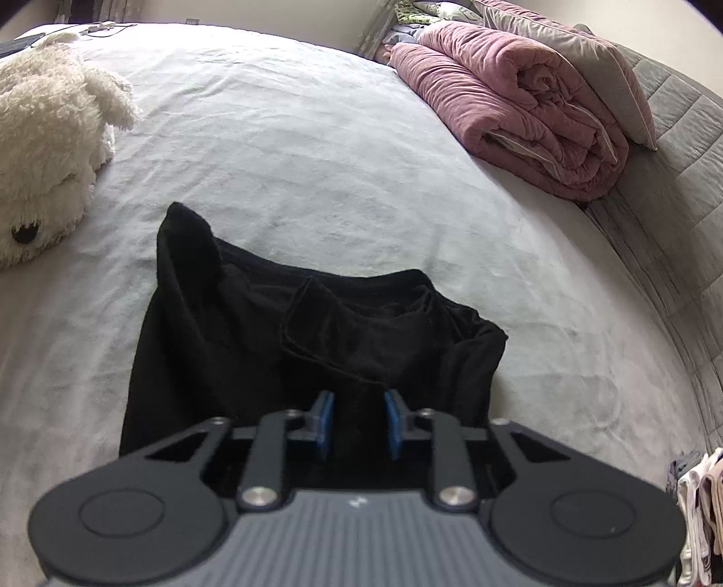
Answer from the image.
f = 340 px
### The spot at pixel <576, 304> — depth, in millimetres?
376 millimetres

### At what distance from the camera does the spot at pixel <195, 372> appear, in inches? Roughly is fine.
6 inches

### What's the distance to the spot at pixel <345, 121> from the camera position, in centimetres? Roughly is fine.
43 centimetres

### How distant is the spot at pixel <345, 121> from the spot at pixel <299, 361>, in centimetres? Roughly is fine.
41 centimetres

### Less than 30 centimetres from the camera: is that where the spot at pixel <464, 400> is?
yes

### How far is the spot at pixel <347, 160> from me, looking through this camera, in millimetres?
352 millimetres

